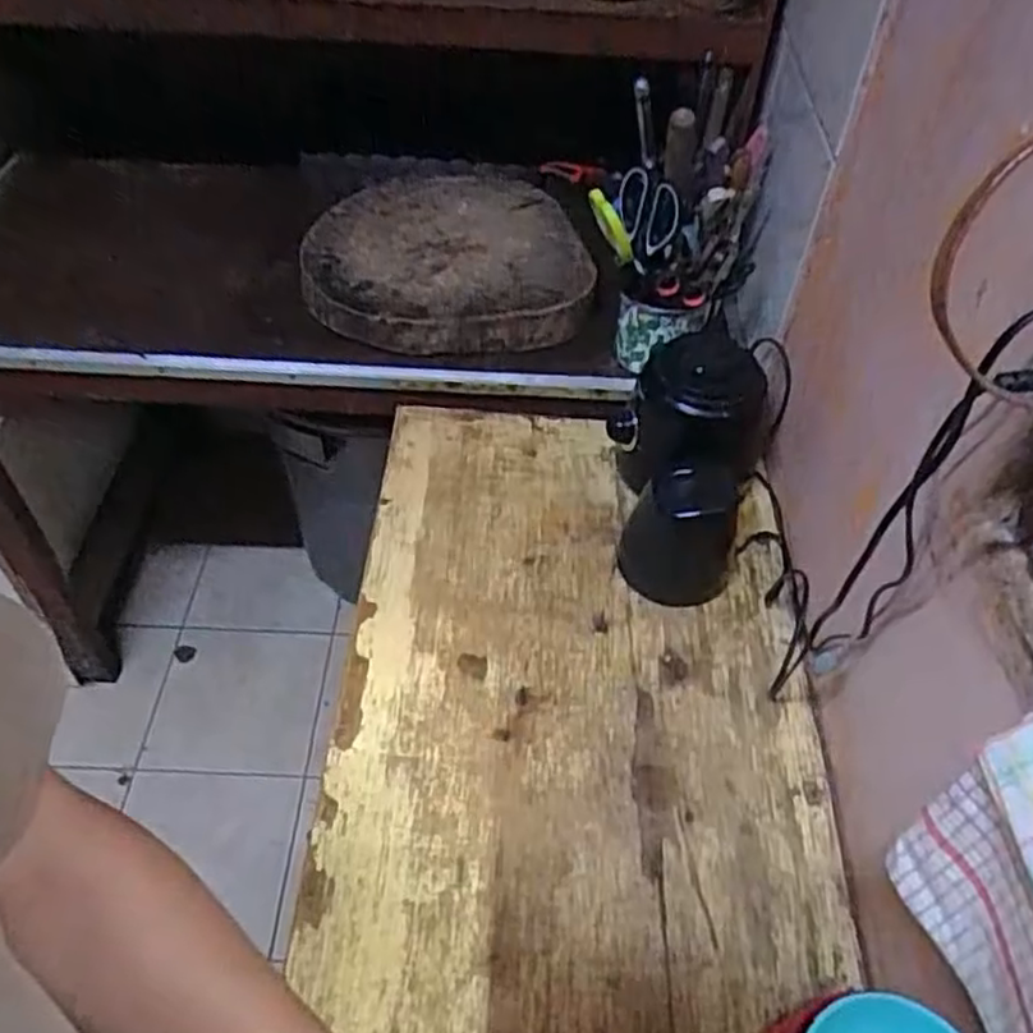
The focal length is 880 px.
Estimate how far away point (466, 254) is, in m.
1.153
